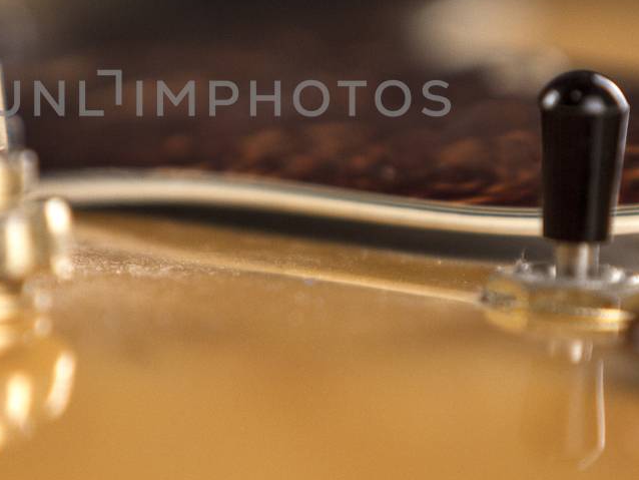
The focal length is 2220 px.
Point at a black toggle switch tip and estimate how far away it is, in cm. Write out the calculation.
Pixel: (581, 154)
Edges: (576, 241), (585, 71)
Apparent span = sqrt((585 - 576)^2 + (241 - 71)^2) = 170 px
Actual span: about 1.8 cm
Distance = focal length * actual span / apparent span = 2220 * 1.8 / 170 = 23.5 cm
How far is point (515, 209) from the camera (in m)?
0.258
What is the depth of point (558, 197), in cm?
23.1
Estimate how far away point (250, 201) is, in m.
0.276
